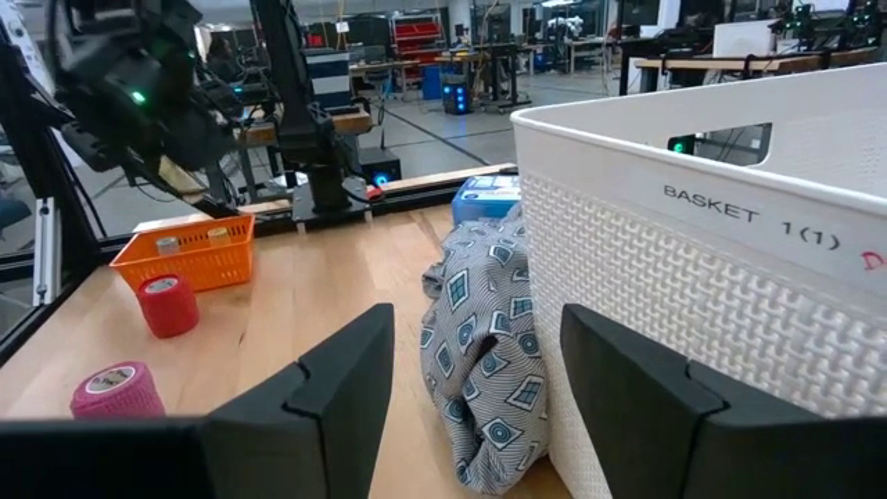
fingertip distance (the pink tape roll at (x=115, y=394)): 31.4 cm.
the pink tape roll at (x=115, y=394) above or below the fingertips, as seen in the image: Below.
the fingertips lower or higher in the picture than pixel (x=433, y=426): Higher.
